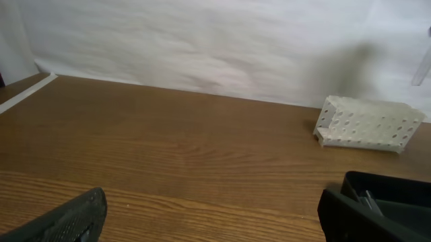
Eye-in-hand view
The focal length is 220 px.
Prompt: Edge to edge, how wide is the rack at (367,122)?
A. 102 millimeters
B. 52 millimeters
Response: A.

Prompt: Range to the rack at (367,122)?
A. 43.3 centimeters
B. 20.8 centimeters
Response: A.

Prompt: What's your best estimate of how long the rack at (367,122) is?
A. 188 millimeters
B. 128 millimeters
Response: A.

